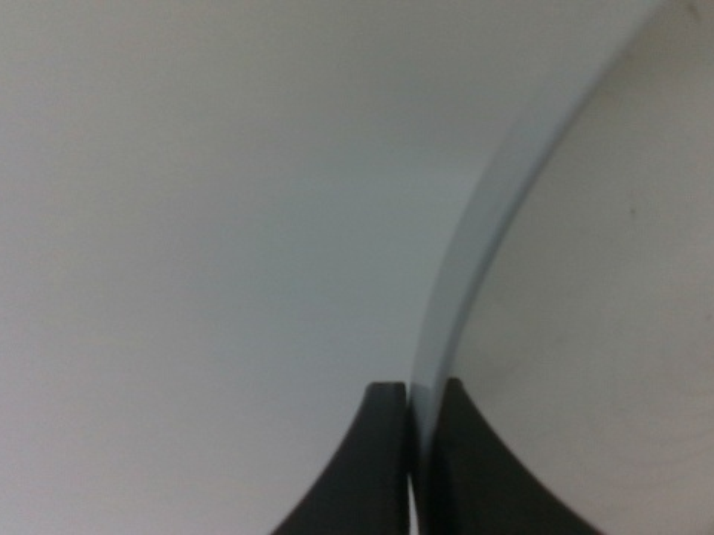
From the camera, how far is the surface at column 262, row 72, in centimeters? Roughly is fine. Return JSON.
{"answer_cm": 25}
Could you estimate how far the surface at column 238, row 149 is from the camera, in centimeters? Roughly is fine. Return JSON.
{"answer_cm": 25}
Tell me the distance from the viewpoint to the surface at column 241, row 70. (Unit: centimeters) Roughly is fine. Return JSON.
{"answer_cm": 25}
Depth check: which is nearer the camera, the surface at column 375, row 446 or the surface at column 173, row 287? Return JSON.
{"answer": "surface at column 375, row 446"}
